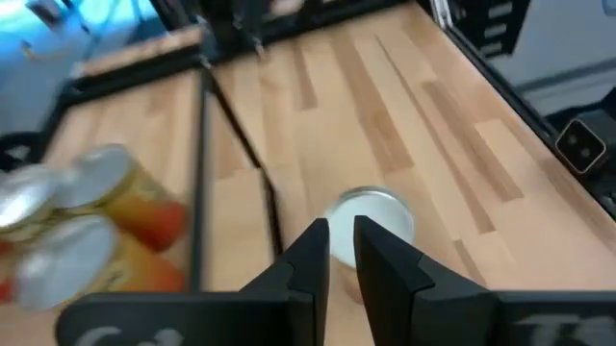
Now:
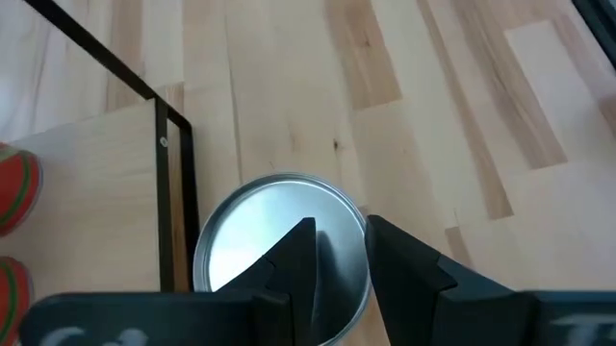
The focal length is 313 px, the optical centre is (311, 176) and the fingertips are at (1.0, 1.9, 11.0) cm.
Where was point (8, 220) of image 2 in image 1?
[166, 241]
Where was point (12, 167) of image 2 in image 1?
[170, 210]
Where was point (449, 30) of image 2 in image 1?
[439, 126]
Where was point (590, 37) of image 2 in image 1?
[526, 127]
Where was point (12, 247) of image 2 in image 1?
[168, 259]
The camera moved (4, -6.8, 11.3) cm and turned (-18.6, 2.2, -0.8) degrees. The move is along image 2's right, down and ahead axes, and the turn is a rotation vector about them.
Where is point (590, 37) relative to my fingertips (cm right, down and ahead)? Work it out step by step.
Match in image 1: (526, 127)
Lens distortion: small
With the camera's turn undone = (526, 127) rotated by (18.6, -2.2, 0.8) degrees = (532, 19)
Parallax in x = 532 − 590 = -58 px
Pixels from centre = 532 − 311 = 221 px
Depth = (focal length × move right − pixels from centre × move ahead) ÷ parallax = (313 × 4 − 221 × 11.3) ÷ (-58) = (1252 − 2497.3) ÷ (-58) = -1245.3 ÷ (-58) = 21.5 cm
Right of the camera ≈ 19.4 cm
Down from the camera ≈ -9.7 cm
From the fingertips = (right, down, depth) − fingertips = (19.4, -9.7, 21.5) − (1.0, 1.9, 11.0) = (18.4, -11.6, 10.5) cm
Between the fingers? no
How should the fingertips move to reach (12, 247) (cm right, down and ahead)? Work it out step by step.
Match in image 1: (168, 259)
Lens distortion: small
With the camera's turn undone = (168, 259) rotated by (18.6, -2.2, 0.8) degrees = (157, 154)
Parallax in x = 157 − 12 = 145 px
Pixels from centre = 157 − 311 = -154 px
Depth = (focal length × move right − pixels from centre × move ahead) ÷ parallax = (313 × 4 − (-154) × 11.3) ÷ 145 = (1252 − (-1740.2)) ÷ 145 = 2992.2 ÷ 145 = 20.6 cm
Right of the camera ≈ -19.9 cm
Down from the camera ≈ 4.8 cm
From the fingertips = (right, down, depth) − fingertips = (-19.9, 4.8, 20.6) − (1.0, 1.9, 11.0) = (-20.9, 2.9, 9.6) cm
Between the fingers? no
